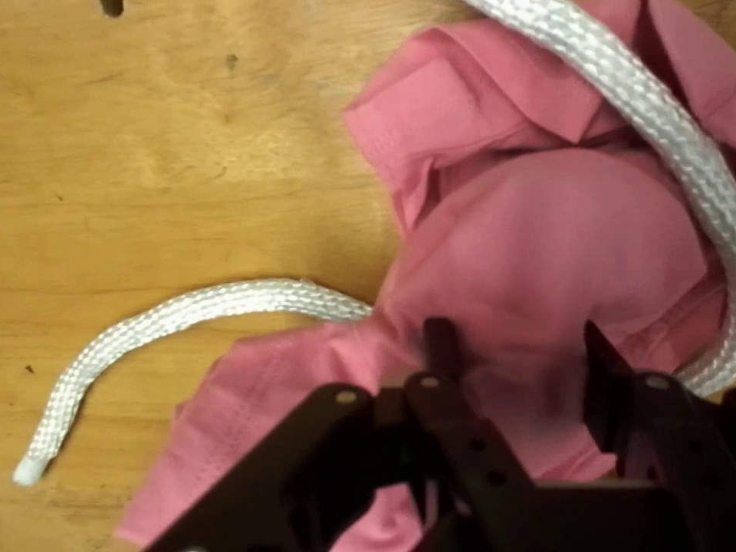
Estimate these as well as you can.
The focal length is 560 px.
The distance between the camera and the pink t-shirt at pixel [544, 206] comes out to 6 in.
From the viewpoint of this photo, the point at [210, 44] is 8 in away.
Looking through the camera, the point at [231, 85] is about 8 in away.
The Euclidean distance from the pink t-shirt at pixel [544, 206] to the point at [231, 85] measures 5 in.
From the point at [258, 476] to the point at [523, 307] it is 3 in.
